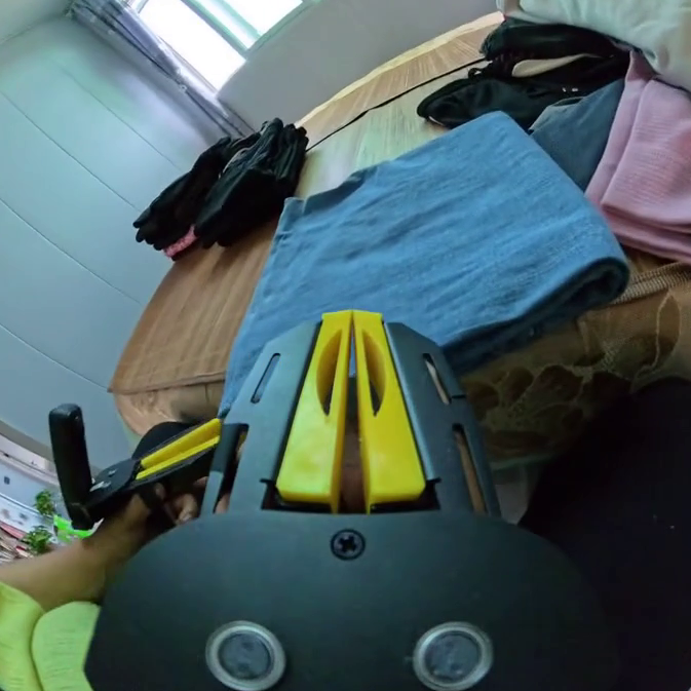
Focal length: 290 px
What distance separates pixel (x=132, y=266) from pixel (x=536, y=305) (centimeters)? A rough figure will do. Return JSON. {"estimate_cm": 231}
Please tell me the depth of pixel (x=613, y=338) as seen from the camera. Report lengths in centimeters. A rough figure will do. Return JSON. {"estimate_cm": 15}
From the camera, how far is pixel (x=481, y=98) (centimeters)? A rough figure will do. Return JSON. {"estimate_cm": 34}
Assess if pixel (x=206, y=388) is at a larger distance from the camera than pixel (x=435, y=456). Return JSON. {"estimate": true}
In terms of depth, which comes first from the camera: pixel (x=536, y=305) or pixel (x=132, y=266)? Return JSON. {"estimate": "pixel (x=536, y=305)"}
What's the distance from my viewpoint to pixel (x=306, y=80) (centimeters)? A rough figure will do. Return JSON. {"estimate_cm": 174}
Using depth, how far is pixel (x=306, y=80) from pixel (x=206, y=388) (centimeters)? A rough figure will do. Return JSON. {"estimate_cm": 258}
